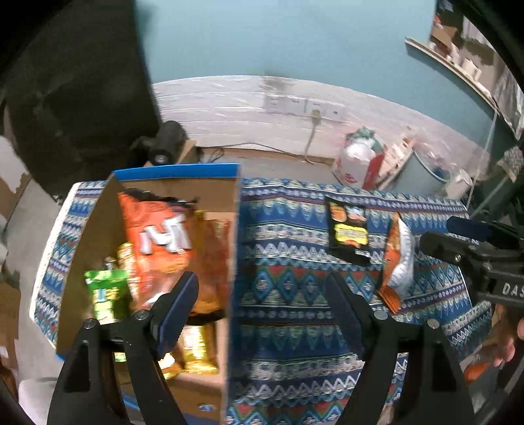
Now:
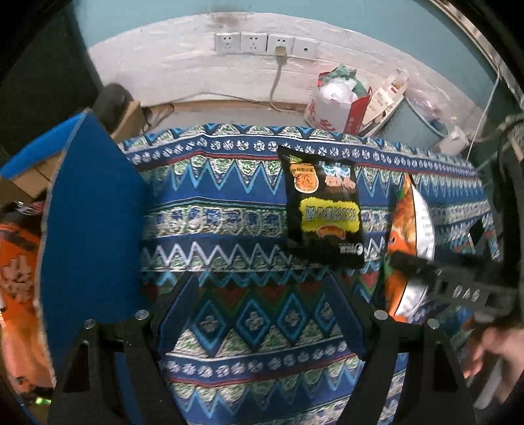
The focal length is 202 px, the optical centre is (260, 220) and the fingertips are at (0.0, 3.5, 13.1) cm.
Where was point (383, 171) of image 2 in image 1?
[384, 211]
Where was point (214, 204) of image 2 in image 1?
[291, 224]
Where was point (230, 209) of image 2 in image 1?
[299, 228]
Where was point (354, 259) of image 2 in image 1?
[364, 259]
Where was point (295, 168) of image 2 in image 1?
[333, 208]
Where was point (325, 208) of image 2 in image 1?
[348, 230]
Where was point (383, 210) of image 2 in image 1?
[383, 236]
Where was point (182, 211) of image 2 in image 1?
[273, 226]
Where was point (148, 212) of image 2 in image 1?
[249, 226]
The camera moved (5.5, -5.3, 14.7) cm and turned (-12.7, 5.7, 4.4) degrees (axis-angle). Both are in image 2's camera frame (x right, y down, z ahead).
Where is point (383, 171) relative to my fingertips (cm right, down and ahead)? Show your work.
In image 1: (384, 211)
Lens distortion: too large to triangulate
Depth: about 21.2 cm
Right of the camera: about 15.3 cm
Down from the camera: about -6.1 cm
From the fingertips = (right, down, depth) - fingertips = (15.3, -6.1, 21.2) - (0.0, 3.5, 13.1) = (15.3, -9.6, 8.1) cm
If I closed now, would that point be between the fingertips? no
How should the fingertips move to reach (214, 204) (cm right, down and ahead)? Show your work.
In image 1: (291, 224)
Lens distortion: small
With the camera's turn undone = (291, 224) rotated by (12.7, -5.7, -4.4) degrees = (270, 177)
Disparity in x = 270 - 214 = 56 px
Pixels from centre = 270 - 260 = 10 px
Depth = (focal length * move right - pixels from centre * move ahead) / disparity = (202 * 5.5 - 10 * 14.7) / 56 = (1111 - 147) / 56 = 964 / 56 = 17.2 cm
Right of the camera = (x - centre x) * depth / focal length = (214 - 260) * 17.2 / 202 = -3.9 cm
Down from the camera = (y - centre y) * depth / focal length = (204 - 220) * 17.2 / 202 = -1.4 cm
From the fingertips = (right, down, depth) - fingertips = (-3.9, -1.4, 17.2) - (0.0, 3.5, 13.1) = (-3.9, -4.9, 4.1) cm
If I closed now, would that point be between the fingertips? no
